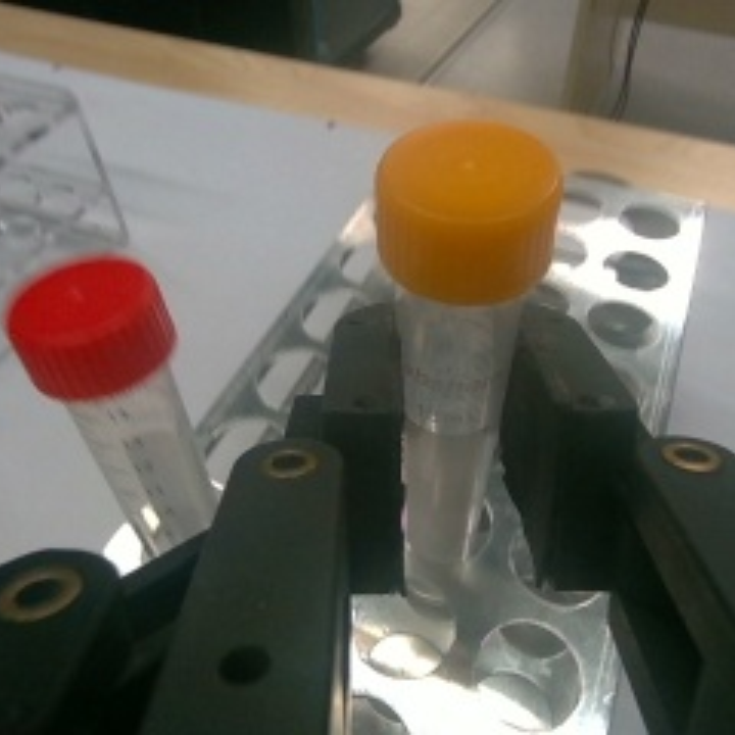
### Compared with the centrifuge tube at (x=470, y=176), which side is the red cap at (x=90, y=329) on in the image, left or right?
left

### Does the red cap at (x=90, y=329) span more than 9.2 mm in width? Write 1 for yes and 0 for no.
1

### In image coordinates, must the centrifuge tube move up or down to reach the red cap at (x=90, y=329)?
down

